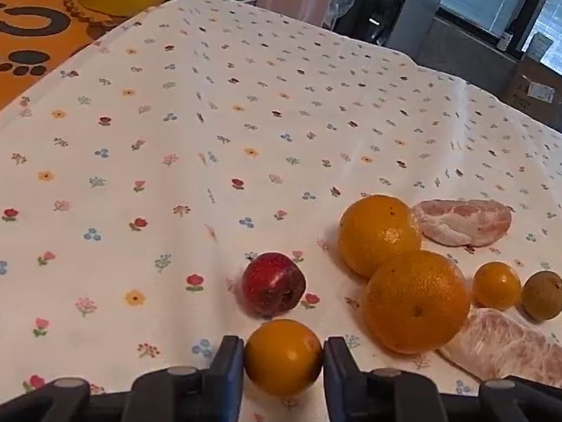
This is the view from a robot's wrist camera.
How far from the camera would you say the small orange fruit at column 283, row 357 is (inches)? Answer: Estimated at 5.7 in.
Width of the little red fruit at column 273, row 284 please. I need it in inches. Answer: That'd be about 1.0 in.
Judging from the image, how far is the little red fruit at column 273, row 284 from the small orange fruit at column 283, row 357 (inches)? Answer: Close to 2.1 in.
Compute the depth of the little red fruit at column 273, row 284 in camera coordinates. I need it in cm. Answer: Roughly 19.4 cm.
